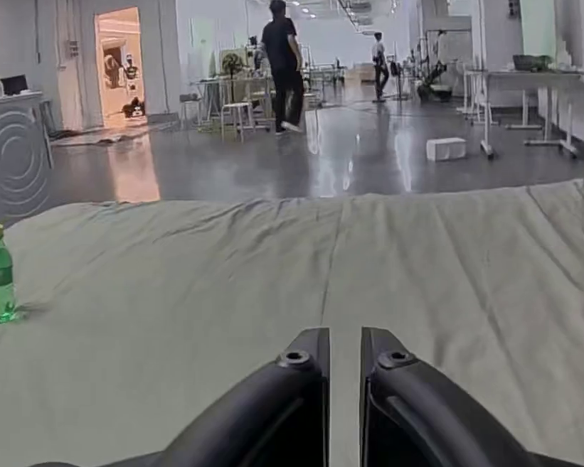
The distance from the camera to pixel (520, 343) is 42.4 cm.
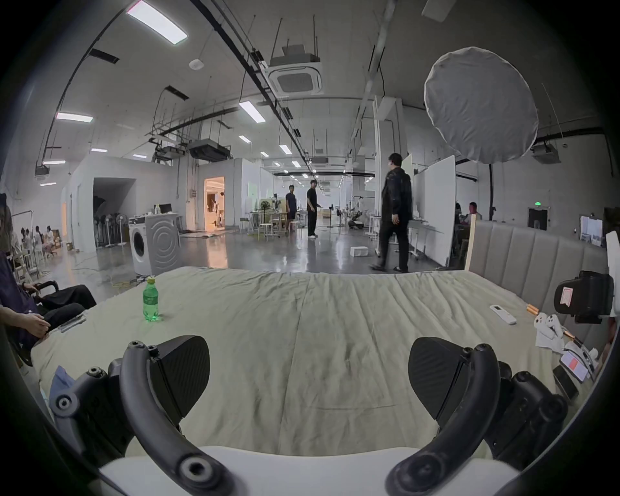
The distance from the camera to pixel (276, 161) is 756.7 cm.
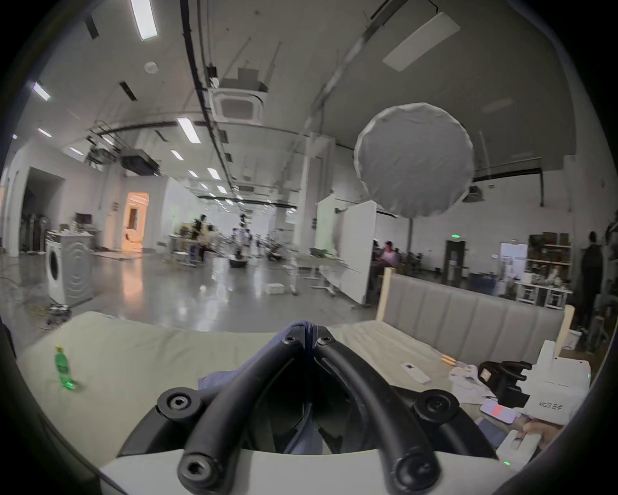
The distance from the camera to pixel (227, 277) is 407.3 cm.
